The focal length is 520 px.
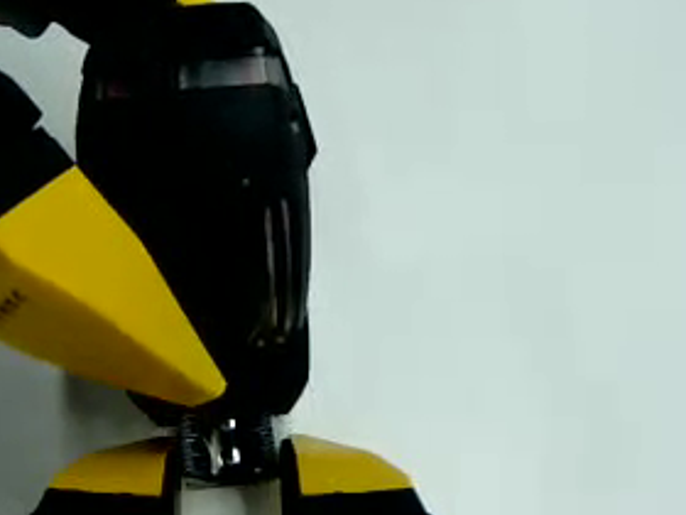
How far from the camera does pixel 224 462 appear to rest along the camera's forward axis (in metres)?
0.112

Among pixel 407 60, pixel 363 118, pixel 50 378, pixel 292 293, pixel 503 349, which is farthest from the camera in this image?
pixel 407 60

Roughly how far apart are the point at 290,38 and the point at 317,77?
3.2 cm

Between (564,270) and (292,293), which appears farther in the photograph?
(564,270)

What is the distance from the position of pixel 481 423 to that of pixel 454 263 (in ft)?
0.176

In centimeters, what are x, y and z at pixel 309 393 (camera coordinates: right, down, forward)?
(-0.8, 3.8, 14.2)

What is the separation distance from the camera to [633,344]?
162mm

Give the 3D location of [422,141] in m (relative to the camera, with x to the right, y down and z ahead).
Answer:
(0.032, -0.045, 0.200)

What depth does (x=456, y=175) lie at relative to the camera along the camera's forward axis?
192 millimetres

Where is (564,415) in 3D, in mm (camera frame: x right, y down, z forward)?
(70, 50, 146)

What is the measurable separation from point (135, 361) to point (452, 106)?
0.179 m

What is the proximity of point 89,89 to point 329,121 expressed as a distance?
0.404 ft

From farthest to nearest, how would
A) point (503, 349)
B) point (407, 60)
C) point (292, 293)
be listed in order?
point (407, 60)
point (503, 349)
point (292, 293)

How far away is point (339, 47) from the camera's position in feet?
0.748

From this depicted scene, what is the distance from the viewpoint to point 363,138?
0.197m

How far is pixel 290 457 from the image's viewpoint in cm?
10.4

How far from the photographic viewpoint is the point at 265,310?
9.6 cm

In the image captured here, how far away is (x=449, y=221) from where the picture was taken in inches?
7.09

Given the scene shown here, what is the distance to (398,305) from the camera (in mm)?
160

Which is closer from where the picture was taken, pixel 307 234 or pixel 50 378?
pixel 307 234

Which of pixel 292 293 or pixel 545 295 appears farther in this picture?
pixel 545 295

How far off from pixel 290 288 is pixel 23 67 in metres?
0.202

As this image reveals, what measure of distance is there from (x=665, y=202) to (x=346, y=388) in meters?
0.166
